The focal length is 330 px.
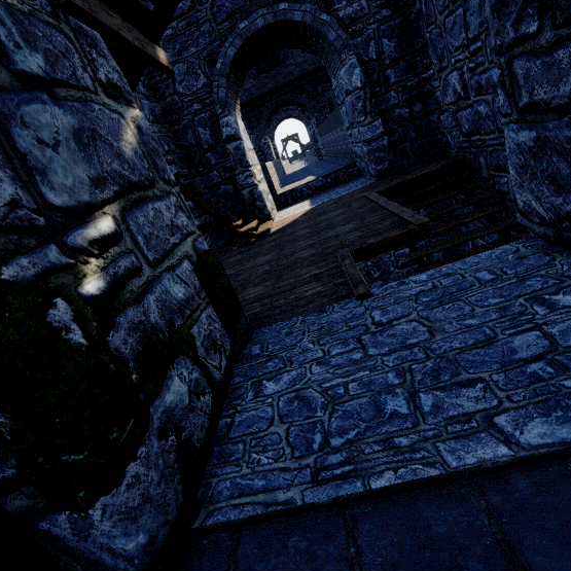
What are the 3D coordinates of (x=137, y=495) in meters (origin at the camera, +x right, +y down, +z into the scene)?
(-0.64, 0.90, 1.38)

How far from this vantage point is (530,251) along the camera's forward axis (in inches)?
111

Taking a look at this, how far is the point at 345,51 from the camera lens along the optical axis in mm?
7505

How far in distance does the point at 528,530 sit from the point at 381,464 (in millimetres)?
553

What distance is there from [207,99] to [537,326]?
836 cm

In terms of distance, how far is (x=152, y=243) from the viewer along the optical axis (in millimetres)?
2212

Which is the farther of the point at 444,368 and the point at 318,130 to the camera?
the point at 318,130

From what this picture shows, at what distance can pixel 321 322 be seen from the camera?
3.04 metres

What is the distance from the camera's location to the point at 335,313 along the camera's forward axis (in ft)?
10.2

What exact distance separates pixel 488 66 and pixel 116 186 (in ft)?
20.1

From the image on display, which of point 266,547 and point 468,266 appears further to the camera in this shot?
point 468,266

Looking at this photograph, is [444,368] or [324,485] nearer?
[324,485]

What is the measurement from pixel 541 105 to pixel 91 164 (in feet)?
9.74

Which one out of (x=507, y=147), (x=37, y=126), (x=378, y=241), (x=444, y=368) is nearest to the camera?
(x=37, y=126)

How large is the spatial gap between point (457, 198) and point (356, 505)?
327 inches

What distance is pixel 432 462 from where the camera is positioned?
1.48 m

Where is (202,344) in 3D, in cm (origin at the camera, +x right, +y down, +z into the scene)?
(-62, 44, 240)

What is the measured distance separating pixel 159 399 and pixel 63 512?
1.90 feet

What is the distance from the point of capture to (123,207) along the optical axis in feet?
6.63

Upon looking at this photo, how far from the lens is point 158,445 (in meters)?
1.59

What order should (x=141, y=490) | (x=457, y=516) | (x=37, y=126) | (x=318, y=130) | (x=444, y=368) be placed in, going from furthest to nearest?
1. (x=318, y=130)
2. (x=444, y=368)
3. (x=37, y=126)
4. (x=141, y=490)
5. (x=457, y=516)

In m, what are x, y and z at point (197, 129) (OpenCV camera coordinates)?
(-2.23, -3.91, 8.22)

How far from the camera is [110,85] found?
94.9 inches
